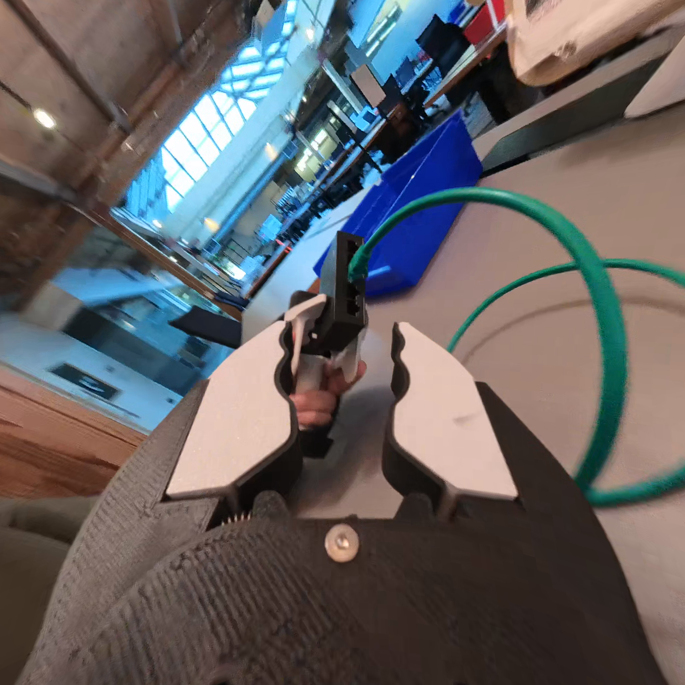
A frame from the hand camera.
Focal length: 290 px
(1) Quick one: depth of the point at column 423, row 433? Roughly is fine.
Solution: 0.07 meters
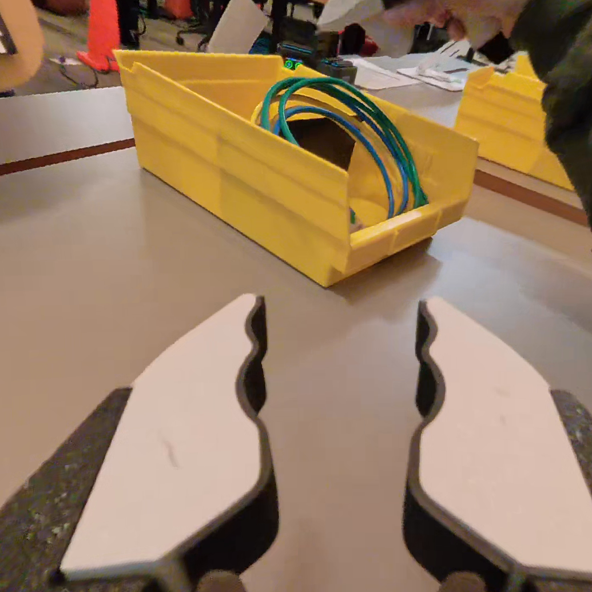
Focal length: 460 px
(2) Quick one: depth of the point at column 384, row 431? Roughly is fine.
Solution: 0.27 meters
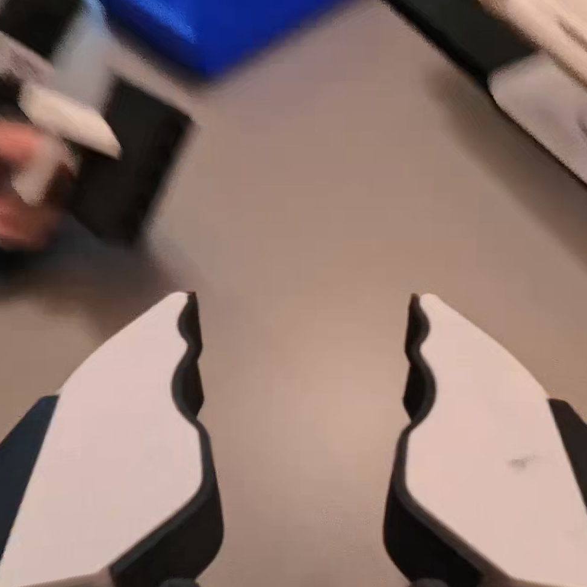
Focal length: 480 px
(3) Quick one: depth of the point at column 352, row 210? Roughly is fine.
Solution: 0.41 meters
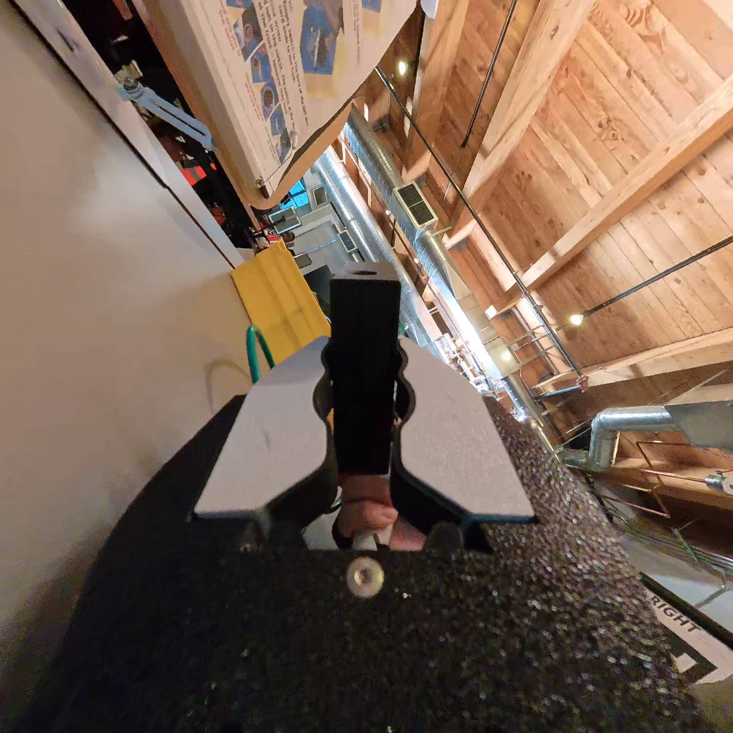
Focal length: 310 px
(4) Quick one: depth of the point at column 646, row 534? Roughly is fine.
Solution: 3.24 meters
